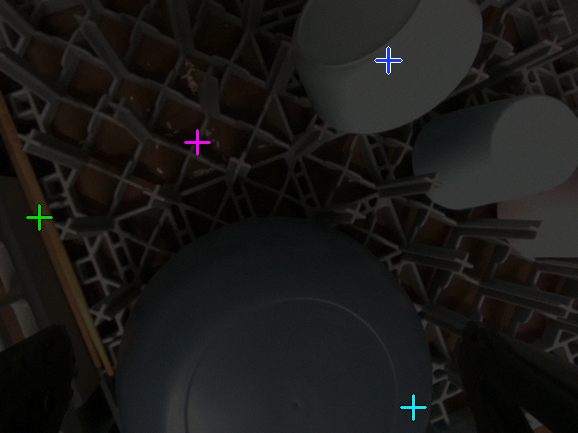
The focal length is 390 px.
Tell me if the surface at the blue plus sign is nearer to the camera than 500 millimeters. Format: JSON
{"answer": true}
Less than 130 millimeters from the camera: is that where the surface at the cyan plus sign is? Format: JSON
{"answer": false}
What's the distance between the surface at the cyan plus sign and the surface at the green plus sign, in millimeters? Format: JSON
{"answer_mm": 276}
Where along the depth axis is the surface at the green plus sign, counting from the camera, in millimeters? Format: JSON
{"answer_mm": 268}
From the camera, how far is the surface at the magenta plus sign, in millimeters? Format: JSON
{"answer_mm": 300}
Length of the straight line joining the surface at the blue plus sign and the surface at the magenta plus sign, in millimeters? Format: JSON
{"answer_mm": 151}
